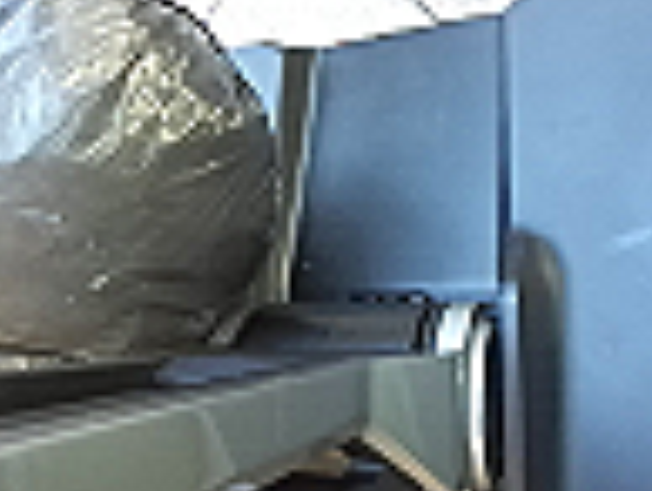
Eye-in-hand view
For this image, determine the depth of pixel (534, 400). 37.4 cm
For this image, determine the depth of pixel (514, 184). 43.3 cm
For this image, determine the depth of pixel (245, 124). 33.1 cm
